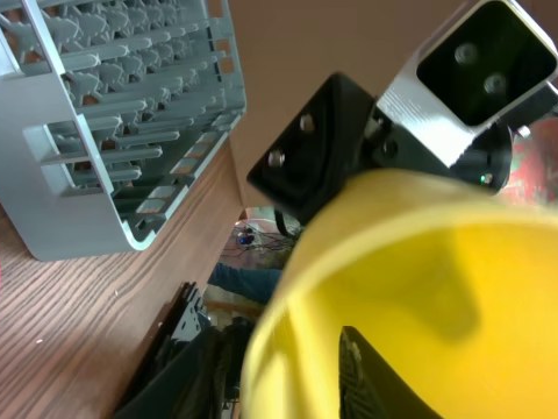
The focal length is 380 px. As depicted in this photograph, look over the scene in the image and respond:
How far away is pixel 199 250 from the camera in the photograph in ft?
2.327

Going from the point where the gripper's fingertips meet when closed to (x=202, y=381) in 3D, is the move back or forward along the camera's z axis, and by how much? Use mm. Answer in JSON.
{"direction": "back", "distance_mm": 23}

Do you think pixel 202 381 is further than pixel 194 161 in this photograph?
No

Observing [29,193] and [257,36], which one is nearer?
[29,193]

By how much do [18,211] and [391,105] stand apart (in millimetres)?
314

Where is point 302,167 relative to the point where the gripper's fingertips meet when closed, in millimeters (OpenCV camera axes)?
(11, -53, 72)

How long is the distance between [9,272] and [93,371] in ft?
0.509

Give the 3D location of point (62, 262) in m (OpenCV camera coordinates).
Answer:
(-0.218, 0.053, 0.379)

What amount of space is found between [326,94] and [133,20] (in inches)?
17.06

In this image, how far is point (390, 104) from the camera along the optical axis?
17.7 centimetres

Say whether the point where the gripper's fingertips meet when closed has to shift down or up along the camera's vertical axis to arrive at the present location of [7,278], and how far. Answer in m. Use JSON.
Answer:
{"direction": "down", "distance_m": 0.025}

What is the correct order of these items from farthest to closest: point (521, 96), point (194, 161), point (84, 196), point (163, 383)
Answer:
1. point (194, 161)
2. point (84, 196)
3. point (521, 96)
4. point (163, 383)

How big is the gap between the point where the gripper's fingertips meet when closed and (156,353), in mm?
507

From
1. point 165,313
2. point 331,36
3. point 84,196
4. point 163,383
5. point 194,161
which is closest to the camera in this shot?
point 163,383

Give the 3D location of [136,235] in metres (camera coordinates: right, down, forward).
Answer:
(-0.132, 0.024, 0.352)

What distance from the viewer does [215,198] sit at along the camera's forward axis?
0.806 m

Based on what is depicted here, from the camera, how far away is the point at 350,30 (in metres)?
0.719

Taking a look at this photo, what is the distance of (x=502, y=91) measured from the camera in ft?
0.528

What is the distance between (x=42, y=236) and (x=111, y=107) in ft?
0.458

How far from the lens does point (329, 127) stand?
160 millimetres

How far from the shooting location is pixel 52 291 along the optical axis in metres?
0.365

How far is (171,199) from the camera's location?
41.6 centimetres

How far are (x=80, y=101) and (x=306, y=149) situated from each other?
1.091ft

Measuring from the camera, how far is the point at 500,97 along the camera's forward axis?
162 mm

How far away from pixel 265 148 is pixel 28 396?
2.152 feet

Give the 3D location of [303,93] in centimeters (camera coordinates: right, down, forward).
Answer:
(5.2, -24.1, 78.8)

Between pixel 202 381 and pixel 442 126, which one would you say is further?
pixel 442 126
